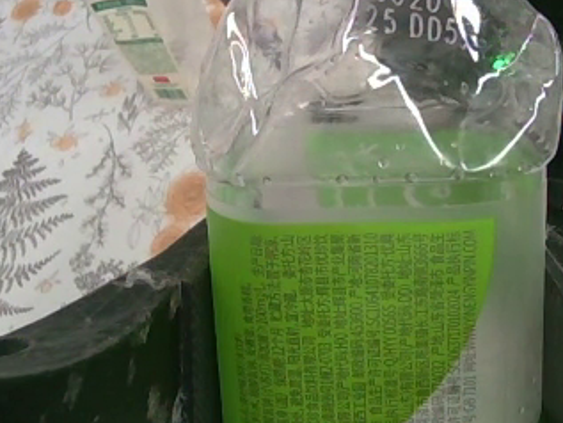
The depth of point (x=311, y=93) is 0.093 m.
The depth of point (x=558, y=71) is 0.099 m.
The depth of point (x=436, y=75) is 0.091 m.
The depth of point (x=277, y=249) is 0.096 m.
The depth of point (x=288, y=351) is 0.100 m.
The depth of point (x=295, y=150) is 0.093 m.
